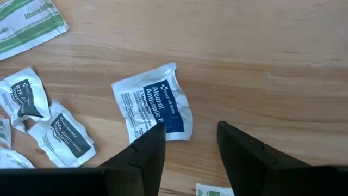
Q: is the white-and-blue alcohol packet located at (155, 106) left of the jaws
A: yes
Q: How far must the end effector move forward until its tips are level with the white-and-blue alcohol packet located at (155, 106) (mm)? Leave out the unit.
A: 6
